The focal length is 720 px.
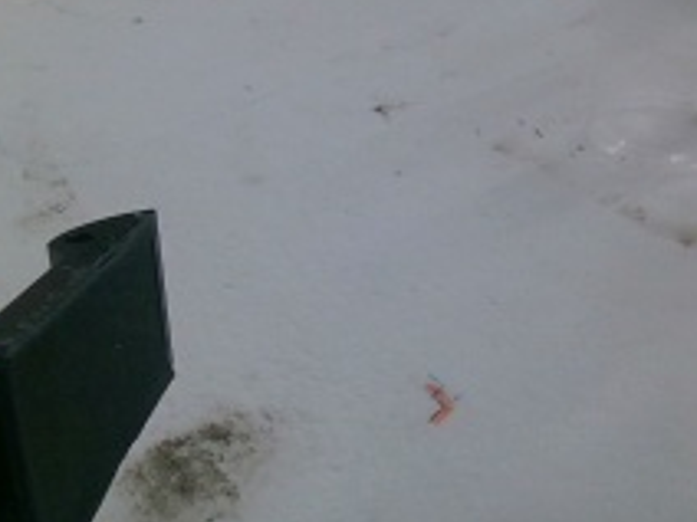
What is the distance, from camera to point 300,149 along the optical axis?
0.820 ft

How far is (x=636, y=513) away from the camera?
136 millimetres

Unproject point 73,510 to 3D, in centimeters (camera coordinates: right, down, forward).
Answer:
(-2.9, 2.6, 7.7)

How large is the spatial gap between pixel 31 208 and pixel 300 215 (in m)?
0.087

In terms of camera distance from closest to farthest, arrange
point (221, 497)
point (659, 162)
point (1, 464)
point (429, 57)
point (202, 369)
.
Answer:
point (1, 464) → point (221, 497) → point (202, 369) → point (659, 162) → point (429, 57)

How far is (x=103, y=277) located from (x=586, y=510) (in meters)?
0.103

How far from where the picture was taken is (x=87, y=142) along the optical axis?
0.262 meters

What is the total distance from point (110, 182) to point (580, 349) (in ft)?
0.523

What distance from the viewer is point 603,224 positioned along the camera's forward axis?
0.207m

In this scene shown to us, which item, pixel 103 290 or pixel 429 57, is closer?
pixel 103 290

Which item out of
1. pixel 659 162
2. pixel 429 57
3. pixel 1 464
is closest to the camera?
pixel 1 464

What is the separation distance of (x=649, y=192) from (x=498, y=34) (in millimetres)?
133

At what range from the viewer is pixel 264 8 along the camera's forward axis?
1.184 ft

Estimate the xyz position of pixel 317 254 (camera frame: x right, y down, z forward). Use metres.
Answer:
(-0.009, -0.002, 0.204)

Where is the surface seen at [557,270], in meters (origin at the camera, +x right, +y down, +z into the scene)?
(0.057, 0.003, 0.193)

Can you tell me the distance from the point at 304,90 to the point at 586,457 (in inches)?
7.48

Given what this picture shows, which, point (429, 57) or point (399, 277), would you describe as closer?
point (399, 277)

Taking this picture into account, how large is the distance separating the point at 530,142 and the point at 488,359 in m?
0.104

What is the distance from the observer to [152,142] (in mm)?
260

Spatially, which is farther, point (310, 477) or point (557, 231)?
point (557, 231)

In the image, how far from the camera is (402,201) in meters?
0.222

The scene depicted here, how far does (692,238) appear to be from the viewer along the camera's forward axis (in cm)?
19.9

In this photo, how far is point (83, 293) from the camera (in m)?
0.080
